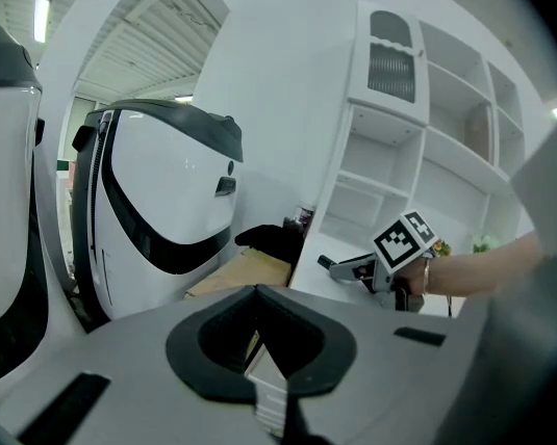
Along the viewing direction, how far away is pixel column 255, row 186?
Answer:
About 840 mm
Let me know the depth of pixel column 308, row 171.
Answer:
About 758 mm
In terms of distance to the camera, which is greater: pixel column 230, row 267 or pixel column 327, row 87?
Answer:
Pixel column 327, row 87
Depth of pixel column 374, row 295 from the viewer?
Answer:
About 293 mm
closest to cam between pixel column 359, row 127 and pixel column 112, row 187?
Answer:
Pixel column 112, row 187
